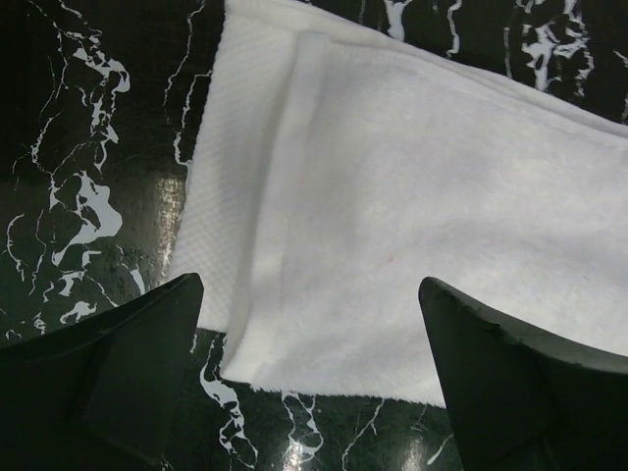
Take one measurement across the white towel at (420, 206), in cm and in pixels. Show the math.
Real size ≈ 21.0 cm
Opposite edges: (381, 396), (450, 63)
Size in pixels = √((450 − 381)² + (396 − 63)²) = 340 px
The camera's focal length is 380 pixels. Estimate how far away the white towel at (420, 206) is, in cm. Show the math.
Depth = focal length × real size ÷ size in pixels = 380 × 21.0 ÷ 340 = 23.5 cm
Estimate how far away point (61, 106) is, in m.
0.21
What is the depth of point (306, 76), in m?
0.22
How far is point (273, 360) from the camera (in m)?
0.23
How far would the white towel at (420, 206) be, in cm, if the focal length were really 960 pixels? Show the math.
Depth = focal length × real size ÷ size in pixels = 960 × 21.0 ÷ 340 = 59.3 cm
